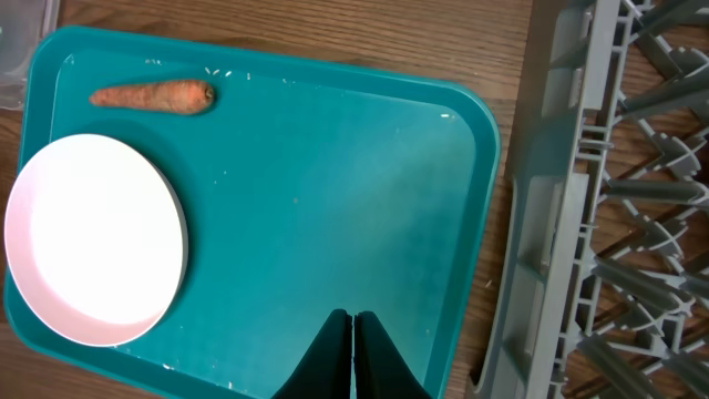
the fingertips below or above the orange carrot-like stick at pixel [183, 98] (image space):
below
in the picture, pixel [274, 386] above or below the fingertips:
below
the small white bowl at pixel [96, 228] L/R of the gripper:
left
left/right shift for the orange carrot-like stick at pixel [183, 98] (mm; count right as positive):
-133
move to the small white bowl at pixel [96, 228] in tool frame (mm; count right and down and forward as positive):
-236, 91, 213
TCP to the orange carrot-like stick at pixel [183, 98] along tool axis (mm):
215
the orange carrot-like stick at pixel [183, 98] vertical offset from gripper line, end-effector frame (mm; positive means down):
-26
